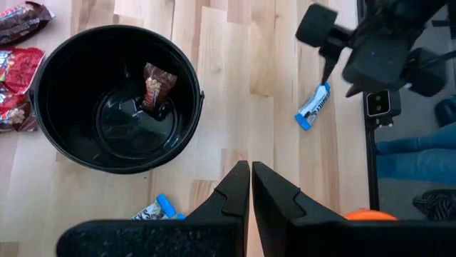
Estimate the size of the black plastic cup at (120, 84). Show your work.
Physical size ≈ 14.6 cm
Endpoints: (100, 170), (135, 26)
Size in pixels = √((135 − 100)² + (170 − 26)²) = 148 px
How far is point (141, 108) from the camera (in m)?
0.327
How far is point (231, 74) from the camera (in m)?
0.379
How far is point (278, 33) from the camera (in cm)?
41.5
